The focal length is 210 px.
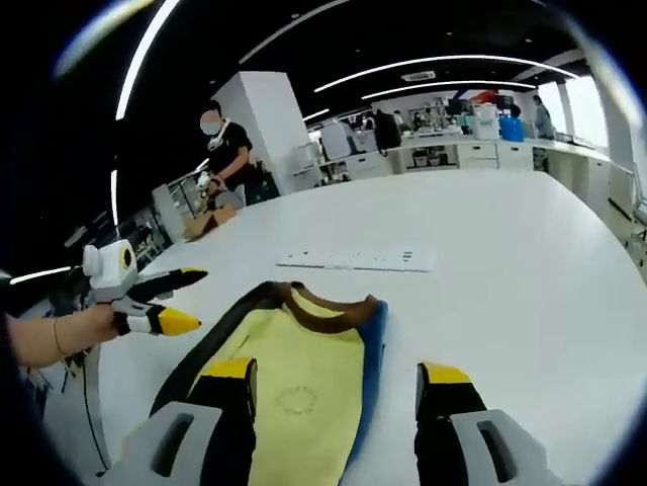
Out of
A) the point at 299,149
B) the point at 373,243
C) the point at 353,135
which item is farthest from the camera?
the point at 299,149

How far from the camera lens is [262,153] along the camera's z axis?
7.495 feet

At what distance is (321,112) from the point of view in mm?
4915

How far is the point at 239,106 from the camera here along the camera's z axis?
200.6cm

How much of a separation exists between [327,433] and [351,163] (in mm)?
2222

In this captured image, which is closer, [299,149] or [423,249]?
[423,249]

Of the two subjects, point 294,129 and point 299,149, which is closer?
point 299,149

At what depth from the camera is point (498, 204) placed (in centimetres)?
36.6

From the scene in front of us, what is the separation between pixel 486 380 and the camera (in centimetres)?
13.0

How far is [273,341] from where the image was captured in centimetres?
24.3

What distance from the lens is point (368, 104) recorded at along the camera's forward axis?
5110 mm

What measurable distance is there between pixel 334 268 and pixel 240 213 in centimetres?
108.2

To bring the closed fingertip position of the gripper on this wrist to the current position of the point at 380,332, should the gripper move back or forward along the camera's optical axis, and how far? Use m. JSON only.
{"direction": "forward", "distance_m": 0.072}

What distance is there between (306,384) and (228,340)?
0.128m

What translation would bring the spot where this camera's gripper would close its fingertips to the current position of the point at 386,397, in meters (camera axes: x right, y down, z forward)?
(0.036, 0.061, 0.029)

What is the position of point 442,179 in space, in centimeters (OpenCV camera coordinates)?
(36.2, -27.6, 60.2)

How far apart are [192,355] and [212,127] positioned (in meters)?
1.524

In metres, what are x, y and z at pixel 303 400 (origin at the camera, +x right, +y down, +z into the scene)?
(-0.027, 0.128, 0.170)

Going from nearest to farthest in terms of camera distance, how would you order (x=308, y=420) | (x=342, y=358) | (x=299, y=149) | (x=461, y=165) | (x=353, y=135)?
(x=308, y=420) → (x=342, y=358) → (x=461, y=165) → (x=353, y=135) → (x=299, y=149)

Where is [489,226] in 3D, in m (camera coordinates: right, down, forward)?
(0.289, -0.068, 0.313)

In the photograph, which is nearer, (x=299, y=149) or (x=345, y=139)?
(x=345, y=139)

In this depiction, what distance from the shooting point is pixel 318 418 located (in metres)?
0.150

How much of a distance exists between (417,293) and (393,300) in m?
0.031

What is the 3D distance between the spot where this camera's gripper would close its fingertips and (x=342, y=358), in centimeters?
8.3

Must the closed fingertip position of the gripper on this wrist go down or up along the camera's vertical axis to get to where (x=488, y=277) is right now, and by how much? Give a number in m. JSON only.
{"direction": "up", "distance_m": 0.037}

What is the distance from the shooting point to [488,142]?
128.2 centimetres

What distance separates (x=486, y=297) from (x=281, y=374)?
0.248 meters
